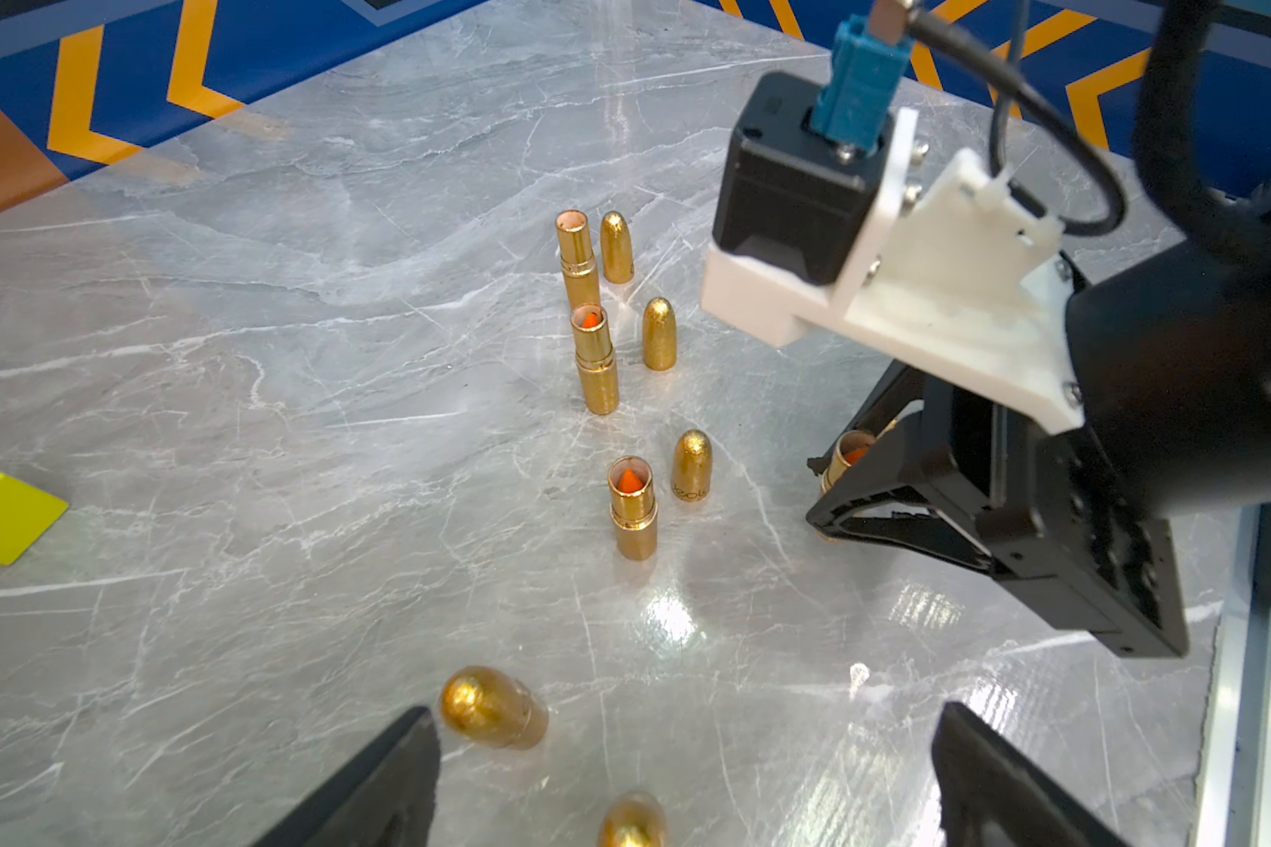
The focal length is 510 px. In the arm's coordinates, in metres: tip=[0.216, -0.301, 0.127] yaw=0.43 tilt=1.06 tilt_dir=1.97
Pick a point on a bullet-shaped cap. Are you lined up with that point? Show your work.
Bullet-shaped cap: pixel (692, 450)
Spot straight below the gripper: (675, 769)
Error right in the image ≈ 0.004 m
Error up in the image ≈ 0.108 m
Image right, in the arm's axes = (cos(yaw), sin(yaw)) = (cos(0.43), sin(0.43)) = (0.909, 0.417)
Image up, in the arm's axes = (-sin(yaw), cos(yaw)) = (-0.417, 0.909)
Move = error right × image right + error up × image up = 0.004 × (0.909, 0.417) + 0.108 × (-0.417, 0.909) = (-0.041, 0.100) m
Goal = tip + move = (0.216, -0.301) + (-0.041, 0.100) = (0.175, -0.201) m
Distance to move = √((-0.041)² + 0.100²) = 0.108 m
Lined up (within 0.02 m)? 0.108 ≥ 0.02, so no
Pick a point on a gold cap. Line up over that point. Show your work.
Gold cap: pixel (617, 253)
Spot straight below the gripper: (675, 769)
Error right in the image ≈ -0.039 m
Error up in the image ≈ 0.248 m
Image right, in the arm's axes = (cos(yaw), sin(yaw)) = (cos(0.43), sin(0.43)) = (0.909, 0.417)
Image up, in the arm's axes = (-sin(yaw), cos(yaw)) = (-0.417, 0.909)
Move = error right × image right + error up × image up = -0.039 × (0.909, 0.417) + 0.248 × (-0.417, 0.909) = (-0.139, 0.209) m
Goal = tip + move = (0.216, -0.301) + (-0.139, 0.209) = (0.077, -0.092) m
Distance to move = √((-0.139)² + 0.209²) = 0.251 m
Lined up already (within 0.02 m)? 0.251 ≥ 0.02, so no
